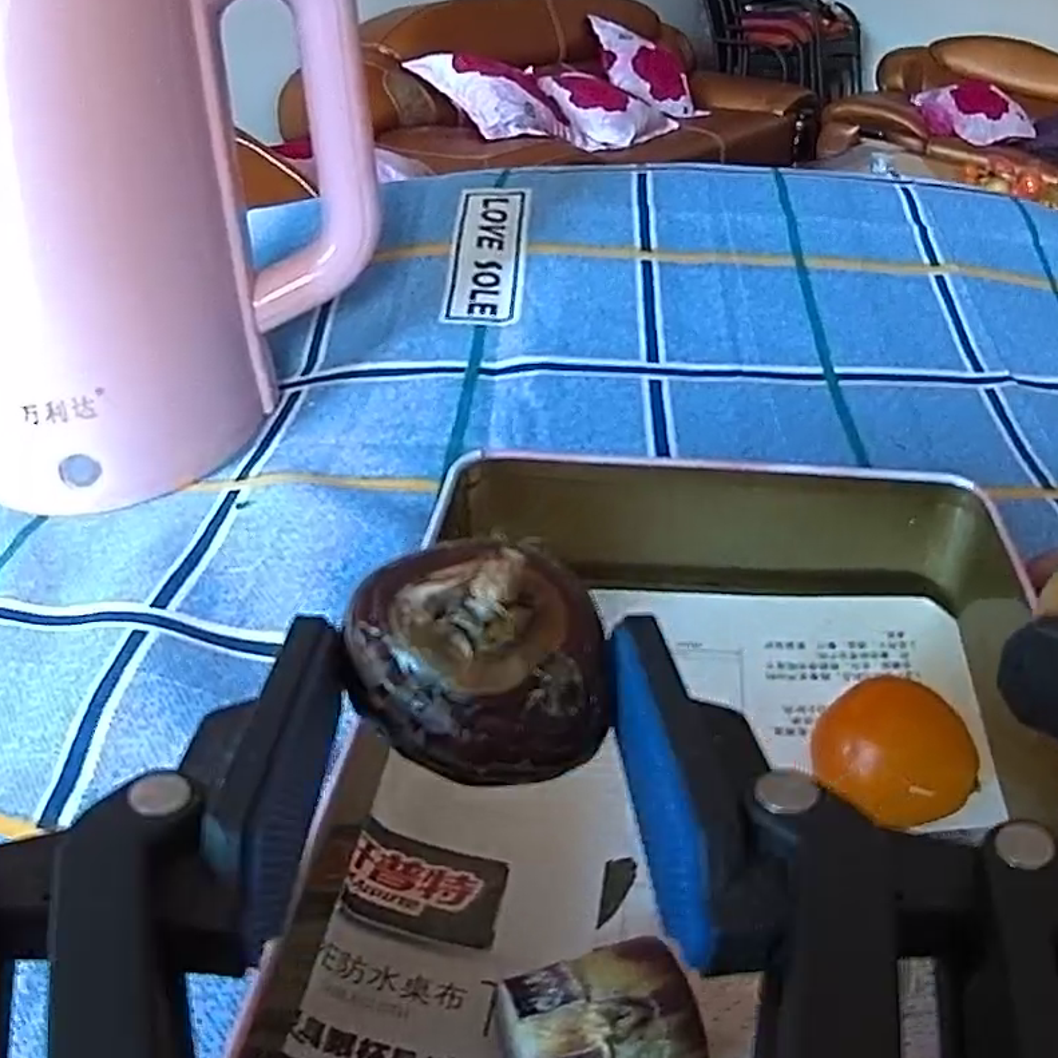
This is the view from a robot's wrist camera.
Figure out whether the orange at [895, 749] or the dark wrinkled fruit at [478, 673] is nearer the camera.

dark wrinkled fruit

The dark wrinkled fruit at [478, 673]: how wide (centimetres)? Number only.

3.5

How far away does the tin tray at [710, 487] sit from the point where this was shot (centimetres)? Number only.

21.5

